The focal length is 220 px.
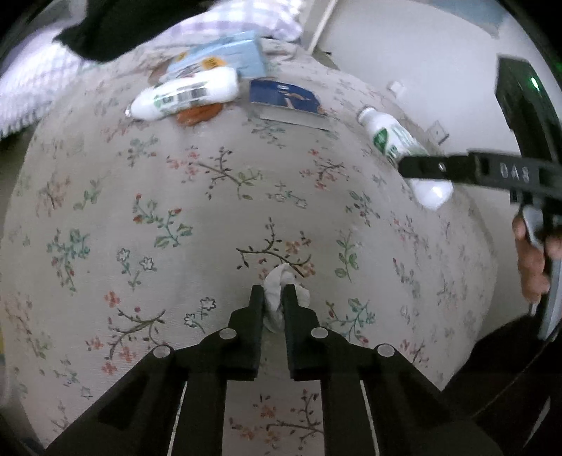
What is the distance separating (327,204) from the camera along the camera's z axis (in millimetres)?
176

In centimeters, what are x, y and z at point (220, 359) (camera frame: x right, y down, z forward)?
(-1.9, 4.2, 6.4)

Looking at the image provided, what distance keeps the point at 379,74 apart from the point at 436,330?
1.159m

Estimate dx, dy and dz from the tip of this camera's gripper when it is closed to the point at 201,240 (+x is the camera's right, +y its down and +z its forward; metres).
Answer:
(-0.047, -0.032, 0.002)

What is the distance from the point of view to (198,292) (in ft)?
0.390

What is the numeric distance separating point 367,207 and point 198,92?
18.6 cm

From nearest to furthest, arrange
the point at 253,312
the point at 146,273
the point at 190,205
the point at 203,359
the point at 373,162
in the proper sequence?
the point at 203,359, the point at 253,312, the point at 146,273, the point at 190,205, the point at 373,162

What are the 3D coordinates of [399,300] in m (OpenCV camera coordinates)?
(0.105, 0.054, 0.156)

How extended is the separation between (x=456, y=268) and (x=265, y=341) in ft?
0.845

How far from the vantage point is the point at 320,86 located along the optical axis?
1.006 ft

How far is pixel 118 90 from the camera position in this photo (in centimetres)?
17.8

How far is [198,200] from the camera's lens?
0.474ft

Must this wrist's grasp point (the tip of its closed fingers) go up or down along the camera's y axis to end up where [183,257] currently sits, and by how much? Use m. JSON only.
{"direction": "up", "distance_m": 0.022}

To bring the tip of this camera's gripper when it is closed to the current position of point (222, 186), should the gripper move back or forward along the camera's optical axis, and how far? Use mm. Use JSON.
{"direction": "forward", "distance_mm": 25}

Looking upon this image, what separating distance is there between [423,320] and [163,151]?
0.275 meters

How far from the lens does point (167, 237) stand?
0.415 ft

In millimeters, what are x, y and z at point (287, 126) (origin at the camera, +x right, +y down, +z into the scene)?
(13, -119, 212)

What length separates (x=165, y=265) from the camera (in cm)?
11.9

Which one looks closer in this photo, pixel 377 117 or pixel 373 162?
pixel 377 117

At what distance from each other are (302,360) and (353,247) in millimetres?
116

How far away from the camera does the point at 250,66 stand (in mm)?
148

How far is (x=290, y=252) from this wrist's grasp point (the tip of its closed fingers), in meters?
0.031

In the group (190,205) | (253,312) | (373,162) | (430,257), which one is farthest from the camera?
(373,162)

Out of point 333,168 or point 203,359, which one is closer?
point 203,359

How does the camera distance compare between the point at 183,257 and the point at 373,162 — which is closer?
the point at 183,257

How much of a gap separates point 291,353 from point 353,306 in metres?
0.088

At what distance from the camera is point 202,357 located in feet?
0.210
